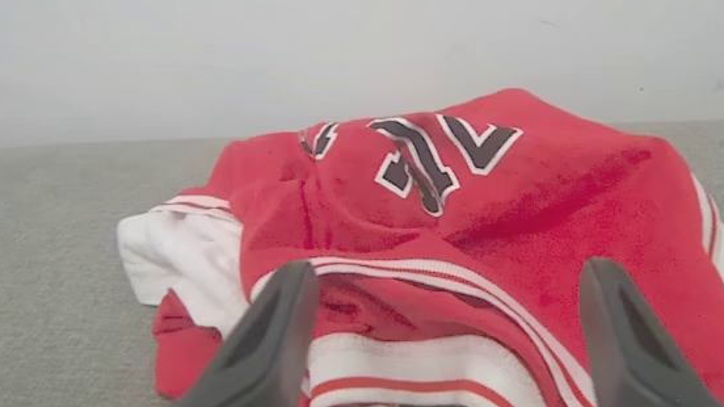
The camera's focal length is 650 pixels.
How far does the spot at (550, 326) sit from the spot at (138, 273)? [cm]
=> Looks like 18 cm.
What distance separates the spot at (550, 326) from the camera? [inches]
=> Estimated at 8 in.
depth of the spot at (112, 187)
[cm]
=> 42 cm, roughly.
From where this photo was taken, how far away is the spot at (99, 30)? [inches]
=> It's roughly 26 in from the lens.
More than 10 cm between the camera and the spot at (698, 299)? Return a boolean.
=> True
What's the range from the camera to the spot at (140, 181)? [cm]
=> Approximately 42 cm.
